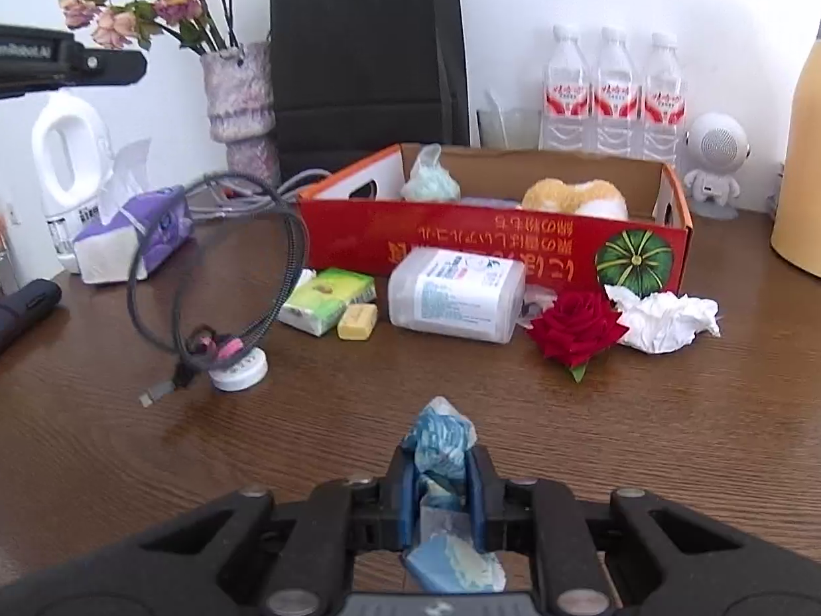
To put the green tissue pack located at (315, 307) where the purple tissue box located at (105, 250) is, should it go right or left in the photo?

left

In the wrist camera's frame, what's the left/right, up/down and forward/back translation from the red cardboard box located at (359, 223) to the green tissue pack located at (315, 307)?

2.3 centimetres left, 7.4 centimetres down and 5.1 centimetres back

